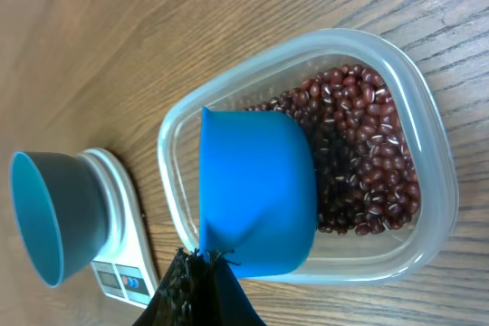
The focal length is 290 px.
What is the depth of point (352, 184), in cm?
15.9
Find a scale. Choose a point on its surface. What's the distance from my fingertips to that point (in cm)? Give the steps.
Where the fingertips would meet: pixel (207, 269), depth ≈ 9.5 cm
Scale: pixel (122, 263), depth ≈ 38.5 cm
Forward = object depth − fingertip depth = 38.5 − 9.5 = 29.0 cm
Right of the fingertips ≈ -11.1 cm
Down from the fingertips ≈ 10.0 cm
Distance = √(forward² + right² + down²) = √(29.0² + (-11.1)² + 10.0²) = 32.6 cm
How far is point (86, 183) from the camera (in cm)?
33.5
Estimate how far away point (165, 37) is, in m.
0.292
